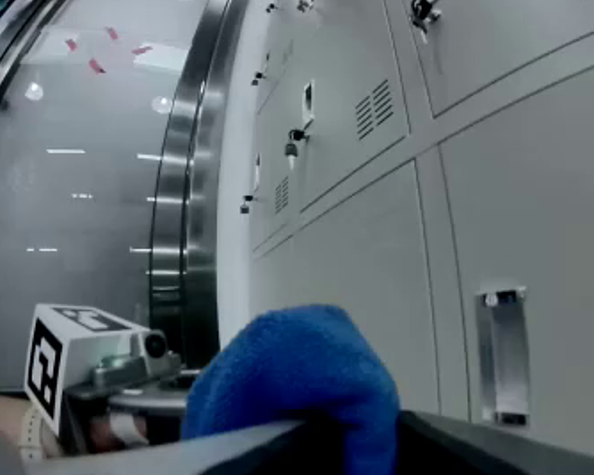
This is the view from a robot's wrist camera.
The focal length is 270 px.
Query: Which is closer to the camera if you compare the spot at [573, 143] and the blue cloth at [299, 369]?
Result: the blue cloth at [299, 369]
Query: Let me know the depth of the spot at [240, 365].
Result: approx. 8.7 cm
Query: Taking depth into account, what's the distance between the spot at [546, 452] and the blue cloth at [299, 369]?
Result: approx. 7.7 cm
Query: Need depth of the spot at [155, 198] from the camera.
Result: approx. 85.6 cm
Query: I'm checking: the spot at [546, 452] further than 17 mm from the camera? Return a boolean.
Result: true
